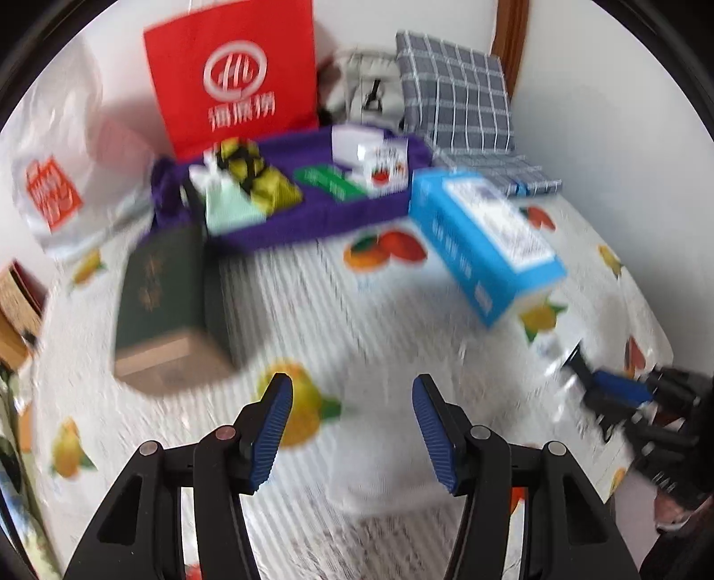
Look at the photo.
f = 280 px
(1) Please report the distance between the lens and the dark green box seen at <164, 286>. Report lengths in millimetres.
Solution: 155 millimeters
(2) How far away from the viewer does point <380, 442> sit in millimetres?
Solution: 168 millimeters
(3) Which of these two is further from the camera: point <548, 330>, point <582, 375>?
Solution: Point <548, 330>
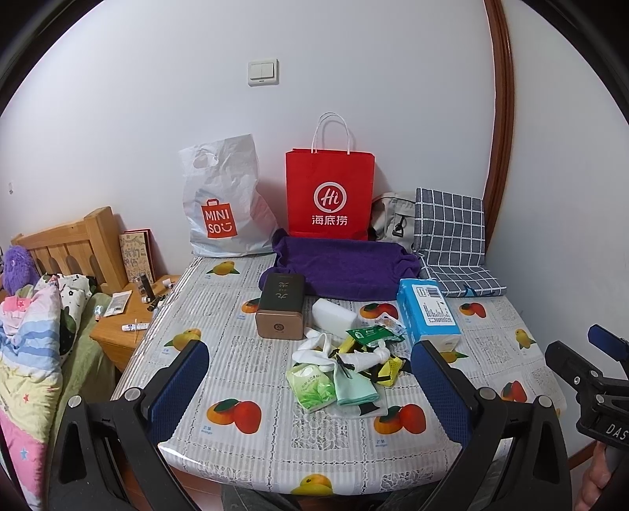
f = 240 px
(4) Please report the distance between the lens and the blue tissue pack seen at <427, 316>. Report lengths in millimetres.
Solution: 397 millimeters
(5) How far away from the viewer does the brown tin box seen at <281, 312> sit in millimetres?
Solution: 398 millimeters
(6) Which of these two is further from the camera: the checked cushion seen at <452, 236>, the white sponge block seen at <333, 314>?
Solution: The checked cushion
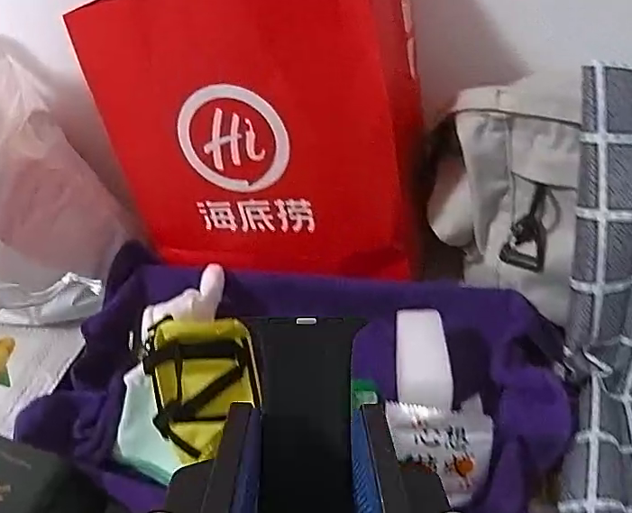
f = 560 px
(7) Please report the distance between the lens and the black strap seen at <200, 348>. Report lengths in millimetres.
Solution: 363 millimeters
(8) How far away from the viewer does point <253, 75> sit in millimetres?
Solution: 351 millimeters
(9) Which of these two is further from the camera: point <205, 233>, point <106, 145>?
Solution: Point <106, 145>
